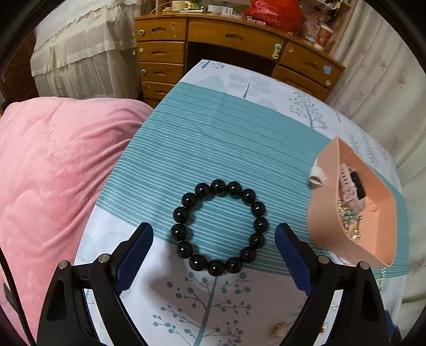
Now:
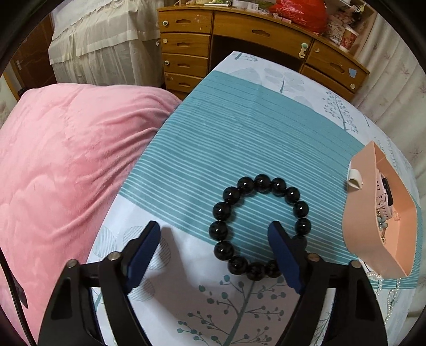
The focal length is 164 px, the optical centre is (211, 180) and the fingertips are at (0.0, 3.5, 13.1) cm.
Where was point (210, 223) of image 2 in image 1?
[172, 226]
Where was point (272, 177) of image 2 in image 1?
[228, 181]
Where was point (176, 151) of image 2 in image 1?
[142, 164]
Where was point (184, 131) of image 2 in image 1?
[150, 145]
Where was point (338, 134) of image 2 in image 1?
[303, 133]
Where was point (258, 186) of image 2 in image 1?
[214, 191]
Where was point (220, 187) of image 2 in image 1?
[181, 193]
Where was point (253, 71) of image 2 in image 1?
[218, 79]
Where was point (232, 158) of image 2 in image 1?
[192, 166]
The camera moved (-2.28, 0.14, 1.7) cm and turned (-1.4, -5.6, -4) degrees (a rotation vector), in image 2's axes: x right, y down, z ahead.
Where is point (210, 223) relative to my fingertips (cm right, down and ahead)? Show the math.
In image 1: (172, 226)
Lens distortion: too large to triangulate
Estimated depth ≈ 12.8 cm
Right of the camera = (x - centre x) × depth / focal length = (210 - 211) × 12.8 / 164 = -0.1 cm
Down from the camera = (y - centre y) × depth / focal length = (223 - 180) × 12.8 / 164 = 3.4 cm
From the fingertips = (right, down, depth) - fingertips = (-0.1, 3.4, 12.8) - (0.0, 3.5, 13.1) = (-0.1, -0.1, -0.3) cm
Is that point where the fingertips would close? yes
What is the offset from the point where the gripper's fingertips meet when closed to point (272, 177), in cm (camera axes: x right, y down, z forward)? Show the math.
In image 1: (228, 181)
Lens distortion: small
Without the rotation = (228, 181) rotated by (1.4, 5.6, 4) degrees = (244, 179)
Parallax in x = 244 - 272 = -28 px
Pixels from centre = 244 - 211 = 33 px
Depth = (focal length × move right - pixels from centre × move ahead) / parallax = (164 × (-2.28) - 33 × 1.7) / (-28) = (-373.92 - 56.1) / (-28) = -430.02 / (-28) = 15.4 cm
Right of the camera ≈ 5.9 cm
Down from the camera ≈ -0.3 cm
From the fingertips = (right, down, depth) - fingertips = (5.9, -0.3, 15.4) - (0.0, 3.5, 13.1) = (5.9, -3.8, 2.3) cm
Is that point where the fingertips would close? no
